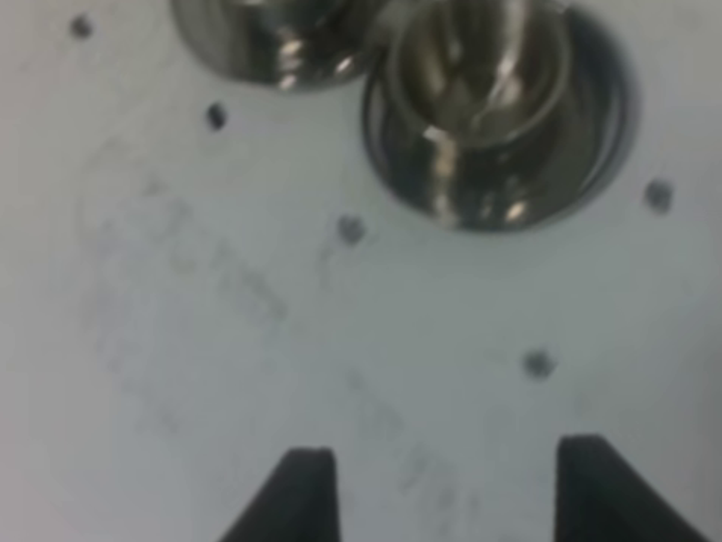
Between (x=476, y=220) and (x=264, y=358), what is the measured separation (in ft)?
0.290

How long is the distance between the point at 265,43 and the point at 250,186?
0.055m

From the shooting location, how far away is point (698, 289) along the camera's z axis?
304 mm

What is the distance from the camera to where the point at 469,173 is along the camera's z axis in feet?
1.024

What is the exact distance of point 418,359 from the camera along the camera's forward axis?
0.315m

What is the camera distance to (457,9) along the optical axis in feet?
1.005

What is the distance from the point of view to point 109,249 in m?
0.347

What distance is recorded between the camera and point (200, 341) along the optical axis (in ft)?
1.085

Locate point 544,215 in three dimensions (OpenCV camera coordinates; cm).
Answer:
(6.4, -1.9, 31.7)

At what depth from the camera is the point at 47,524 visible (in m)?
0.323

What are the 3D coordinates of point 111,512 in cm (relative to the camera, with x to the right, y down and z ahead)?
(-8.4, 8.1, 32.0)

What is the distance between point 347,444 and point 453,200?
9.1 cm

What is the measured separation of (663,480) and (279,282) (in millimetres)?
145

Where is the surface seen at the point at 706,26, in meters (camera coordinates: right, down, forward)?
(0.124, -0.088, 0.326)

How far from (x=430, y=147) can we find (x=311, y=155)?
0.181ft

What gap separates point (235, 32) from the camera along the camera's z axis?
0.351 m

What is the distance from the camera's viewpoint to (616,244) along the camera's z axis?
0.312 metres

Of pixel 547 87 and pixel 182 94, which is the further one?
pixel 182 94

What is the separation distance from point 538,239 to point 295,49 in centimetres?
11.6
